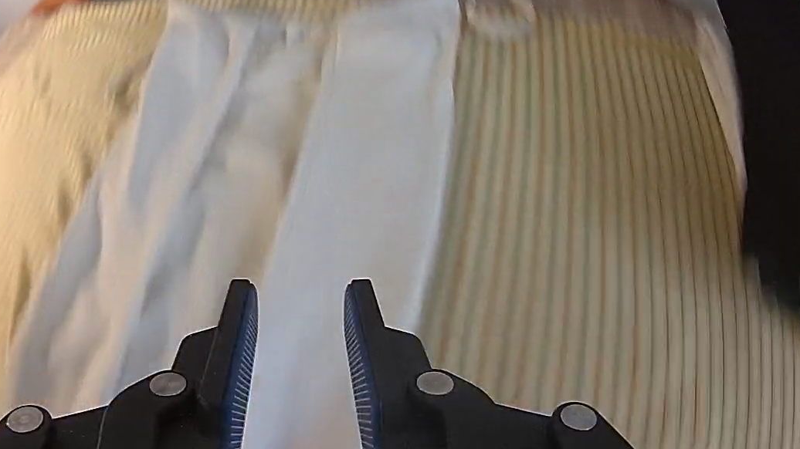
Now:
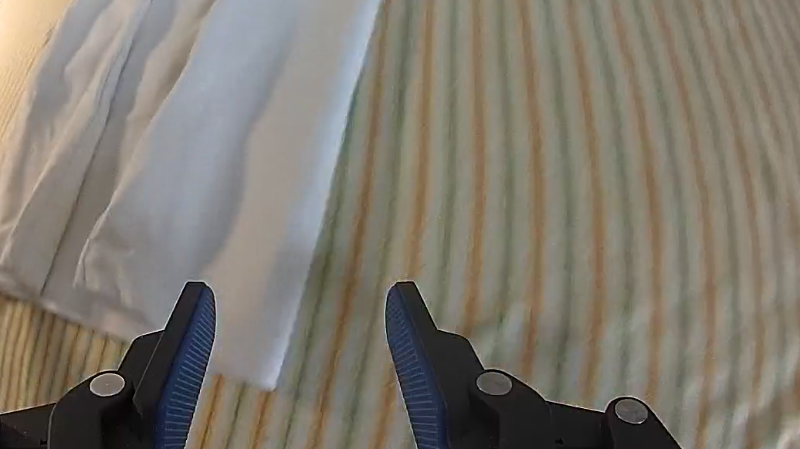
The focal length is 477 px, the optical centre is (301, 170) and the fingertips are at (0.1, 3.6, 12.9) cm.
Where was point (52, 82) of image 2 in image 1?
[36, 361]
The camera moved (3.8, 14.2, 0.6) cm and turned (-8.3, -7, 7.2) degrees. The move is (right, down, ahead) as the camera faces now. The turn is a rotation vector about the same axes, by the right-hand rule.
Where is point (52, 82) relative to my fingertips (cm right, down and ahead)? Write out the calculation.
In image 1: (36, 361)
Lens distortion: too large to triangulate
Depth ≈ 25.3 cm
Right of the camera ≈ -14.8 cm
Down from the camera ≈ -5.2 cm
Offset = (right, down, depth) - fingertips = (-14.8, -5.2, 25.3) - (0.1, 3.6, 12.9) = (-14.9, -8.8, 12.4) cm
Between the fingers? no
